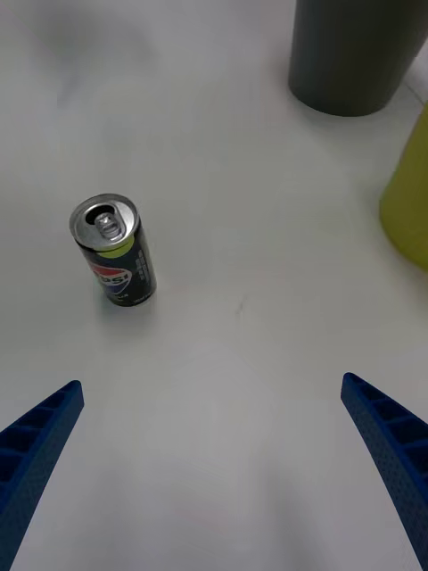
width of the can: 2 in
